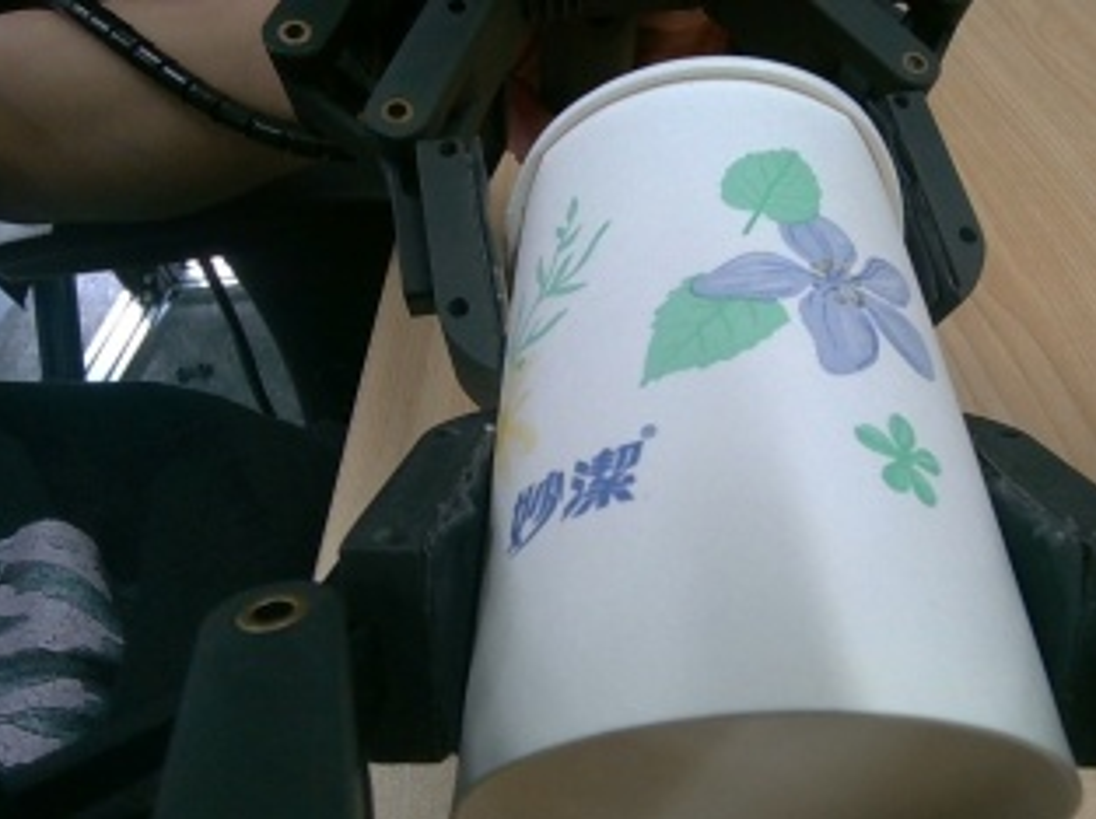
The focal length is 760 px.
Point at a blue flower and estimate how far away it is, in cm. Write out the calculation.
Position in the image: (856, 306)
Edges: (756, 253), (928, 354)
Apparent span = sqrt((928 - 756)^2 + (354 - 253)^2) = 199 px
Actual span ≈ 1.9 cm
Depth = focal length * actual span / apparent span = 760 * 1.9 / 199 = 7.3 cm
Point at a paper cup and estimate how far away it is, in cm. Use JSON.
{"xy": [758, 673], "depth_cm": 4.8}
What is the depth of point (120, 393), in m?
0.31
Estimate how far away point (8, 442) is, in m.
0.27
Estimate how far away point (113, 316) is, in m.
1.19
